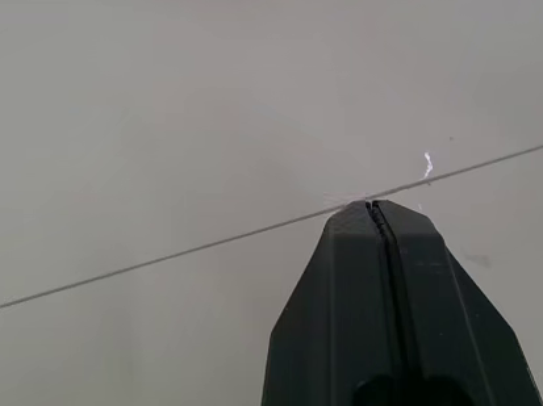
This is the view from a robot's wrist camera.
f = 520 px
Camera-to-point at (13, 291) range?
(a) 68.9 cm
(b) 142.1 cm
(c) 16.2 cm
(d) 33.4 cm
(c)
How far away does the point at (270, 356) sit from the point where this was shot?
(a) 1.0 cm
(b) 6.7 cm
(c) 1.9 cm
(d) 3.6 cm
(b)
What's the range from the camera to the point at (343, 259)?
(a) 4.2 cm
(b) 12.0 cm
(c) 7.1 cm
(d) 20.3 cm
(c)
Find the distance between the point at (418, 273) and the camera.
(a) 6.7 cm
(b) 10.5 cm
(a)
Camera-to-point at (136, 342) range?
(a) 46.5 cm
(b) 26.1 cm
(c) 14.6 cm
(c)
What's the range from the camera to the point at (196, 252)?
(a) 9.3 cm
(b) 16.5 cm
(b)
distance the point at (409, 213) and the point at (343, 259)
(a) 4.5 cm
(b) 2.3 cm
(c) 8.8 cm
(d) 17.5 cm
(b)
